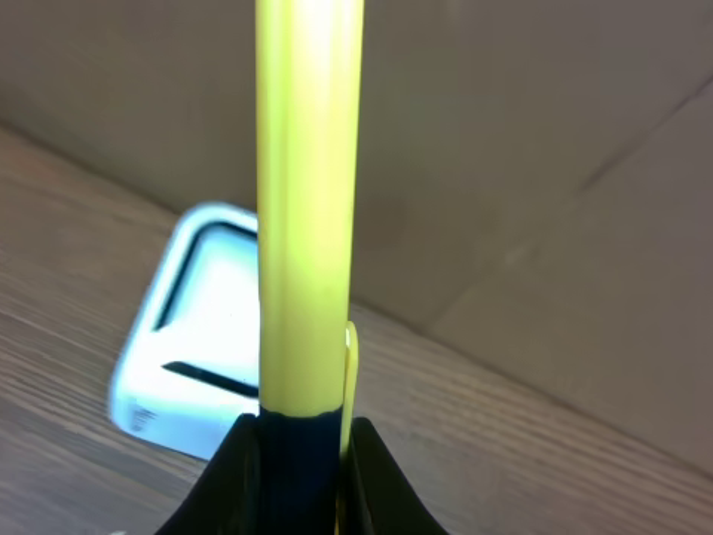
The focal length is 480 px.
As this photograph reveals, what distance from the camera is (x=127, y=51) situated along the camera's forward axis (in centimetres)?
27.2

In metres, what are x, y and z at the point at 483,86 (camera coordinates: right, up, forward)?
(0.057, 0.082, 0.224)

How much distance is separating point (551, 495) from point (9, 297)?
1.258 feet

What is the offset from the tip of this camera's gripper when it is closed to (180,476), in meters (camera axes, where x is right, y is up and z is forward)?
(-0.092, -0.086, 0.174)

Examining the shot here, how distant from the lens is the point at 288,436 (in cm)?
7.2

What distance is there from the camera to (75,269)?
12.02 inches

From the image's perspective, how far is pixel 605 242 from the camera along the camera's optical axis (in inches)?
10.56

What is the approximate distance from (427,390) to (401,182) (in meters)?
0.16

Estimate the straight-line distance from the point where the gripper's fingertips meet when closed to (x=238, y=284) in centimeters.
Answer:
17.3

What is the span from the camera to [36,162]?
33.4cm

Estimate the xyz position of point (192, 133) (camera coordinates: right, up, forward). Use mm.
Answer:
(-107, 87, 303)

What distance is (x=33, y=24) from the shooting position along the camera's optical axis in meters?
0.28

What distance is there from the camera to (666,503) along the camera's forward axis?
37.4 centimetres

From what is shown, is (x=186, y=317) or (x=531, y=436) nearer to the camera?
(x=186, y=317)

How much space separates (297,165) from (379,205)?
242mm

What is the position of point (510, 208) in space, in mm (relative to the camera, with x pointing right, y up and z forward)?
(83, 32, 271)

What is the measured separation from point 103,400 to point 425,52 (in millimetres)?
259

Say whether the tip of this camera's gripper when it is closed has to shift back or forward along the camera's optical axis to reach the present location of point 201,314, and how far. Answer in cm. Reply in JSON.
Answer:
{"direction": "forward", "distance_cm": 15.3}

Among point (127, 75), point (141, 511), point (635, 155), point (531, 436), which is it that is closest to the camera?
point (635, 155)

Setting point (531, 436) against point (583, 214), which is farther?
point (531, 436)

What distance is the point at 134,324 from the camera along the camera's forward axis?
0.990ft

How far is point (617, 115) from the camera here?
0.21 meters

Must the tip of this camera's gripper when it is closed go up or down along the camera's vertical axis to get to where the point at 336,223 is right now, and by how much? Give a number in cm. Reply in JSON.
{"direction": "up", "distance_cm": 4.0}

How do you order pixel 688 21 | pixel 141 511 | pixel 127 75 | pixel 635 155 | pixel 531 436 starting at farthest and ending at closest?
pixel 531 436, pixel 127 75, pixel 141 511, pixel 635 155, pixel 688 21

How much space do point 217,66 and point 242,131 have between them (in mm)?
42

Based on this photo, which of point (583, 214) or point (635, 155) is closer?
point (635, 155)

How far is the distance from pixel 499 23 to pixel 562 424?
0.30 m
